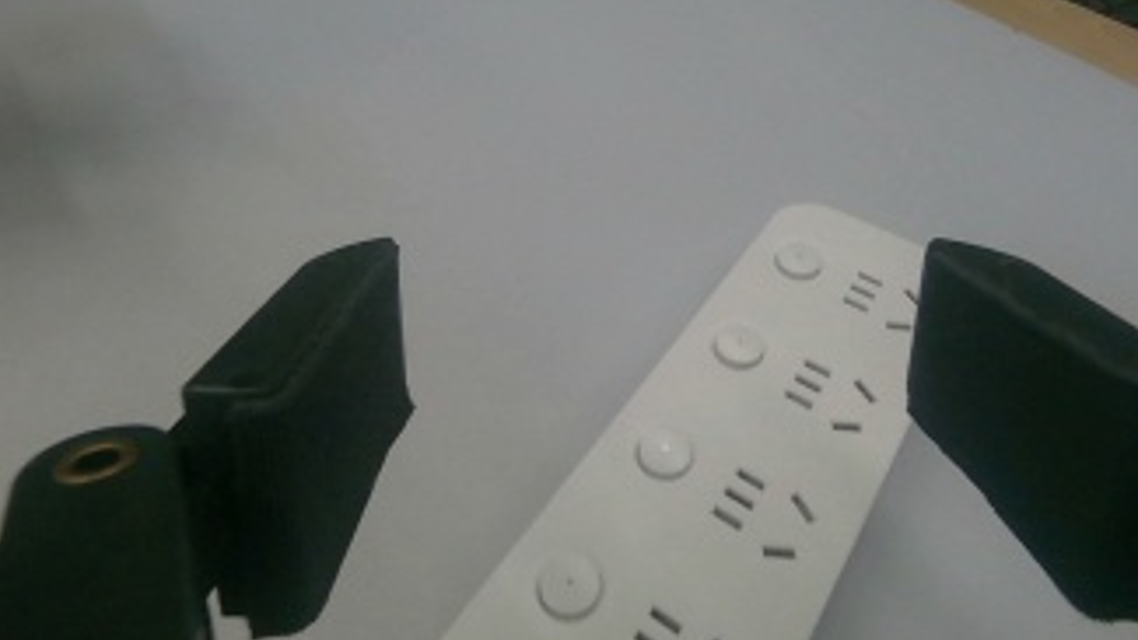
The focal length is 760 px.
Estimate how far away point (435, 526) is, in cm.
21.9
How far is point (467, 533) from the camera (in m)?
0.217
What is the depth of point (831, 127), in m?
0.353
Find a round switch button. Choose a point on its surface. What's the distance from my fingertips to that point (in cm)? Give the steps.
Where the fingertips would meet: at (633, 281), depth ~ 11.2 cm
Round switch button: at (572, 585), depth ~ 17.4 cm
Forward = object depth - fingertip depth = 17.4 - 11.2 = 6.2 cm
Right of the fingertips ~ -0.9 cm
Down from the fingertips ~ 7.4 cm
Total distance = sqrt(forward**2 + right**2 + down**2) = sqrt(6.2**2 + (-0.9)**2 + 7.4**2) = 9.7 cm
